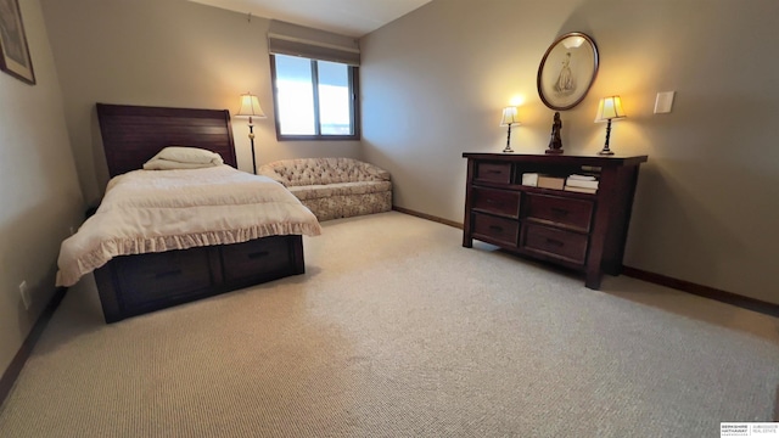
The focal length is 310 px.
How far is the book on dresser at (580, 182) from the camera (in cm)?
219.5
